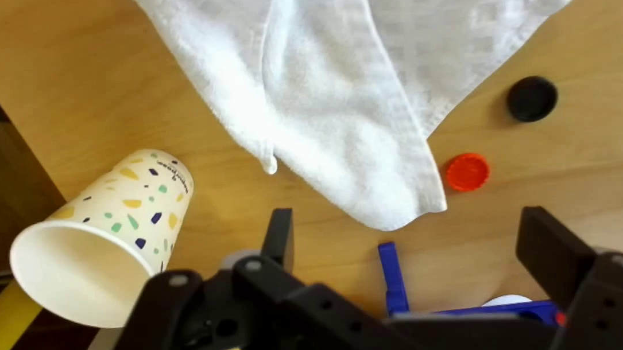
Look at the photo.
Question: Relative to the camera, is the spot at (x=524, y=345) farther off than the black disc at (x=533, y=98)? Return a boolean.
Answer: False

Question: Tell me the distance from the viewpoint to the towel at (x=314, y=93). I need it in inches.
Answer: About 11.8 inches.

Question: Looking at this photo, would you say the spot at (x=546, y=70) is nearer to the camera than the spot at (x=81, y=151)? Return a boolean.
Answer: True

Question: Let me know the depth of the red disc at (x=467, y=172). I need it in inches.
Answer: Approximately 12.9 inches.

Question: The spot at (x=9, y=189) is how far from the camera (inches)?
Answer: 66.7 inches, roughly.

Question: Depth of the spot at (x=223, y=4) from the viewer (inches)?
Answer: About 10.9 inches from the camera.

